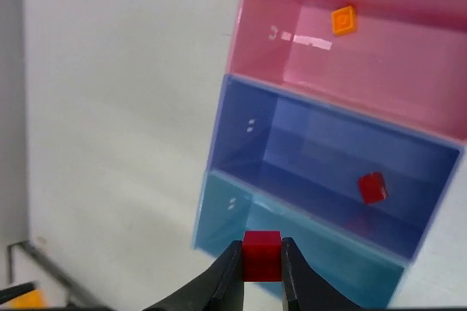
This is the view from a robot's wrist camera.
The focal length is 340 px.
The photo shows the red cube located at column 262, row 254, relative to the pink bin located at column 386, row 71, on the left.
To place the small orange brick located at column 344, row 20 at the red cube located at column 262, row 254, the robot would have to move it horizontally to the left in the image.
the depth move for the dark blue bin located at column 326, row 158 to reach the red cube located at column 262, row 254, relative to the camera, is closer
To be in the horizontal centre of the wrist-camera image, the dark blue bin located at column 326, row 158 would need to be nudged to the left.
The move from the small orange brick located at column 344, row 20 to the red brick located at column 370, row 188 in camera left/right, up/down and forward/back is 2 cm to the right, 13 cm down and 1 cm forward.
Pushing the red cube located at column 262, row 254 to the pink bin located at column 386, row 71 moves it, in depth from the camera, farther
